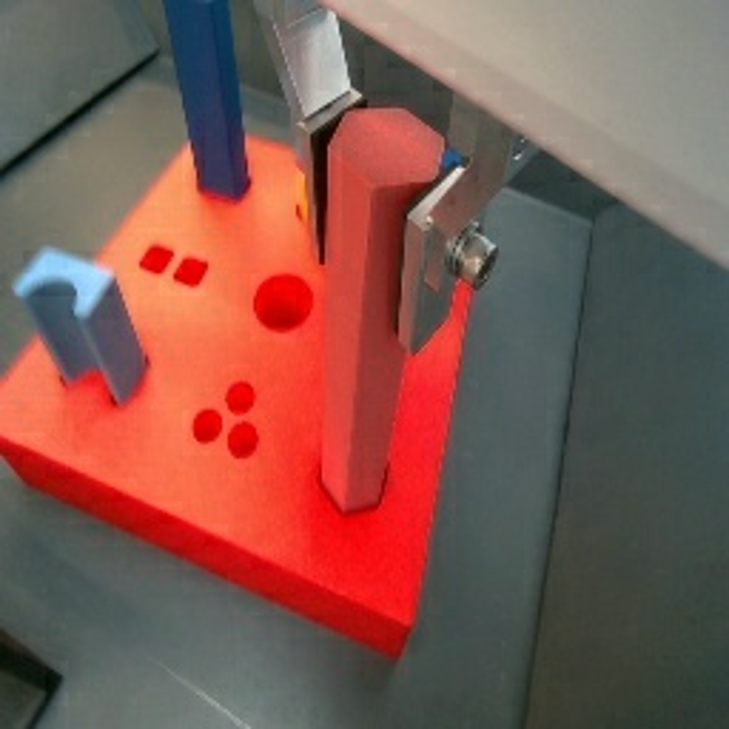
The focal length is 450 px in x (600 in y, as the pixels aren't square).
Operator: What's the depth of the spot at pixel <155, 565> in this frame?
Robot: About 24.2 centimeters.
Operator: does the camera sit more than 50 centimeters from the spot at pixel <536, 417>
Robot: No.
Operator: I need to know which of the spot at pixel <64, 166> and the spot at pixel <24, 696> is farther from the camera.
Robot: The spot at pixel <64, 166>.
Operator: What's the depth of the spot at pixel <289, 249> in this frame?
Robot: About 29.4 centimeters.
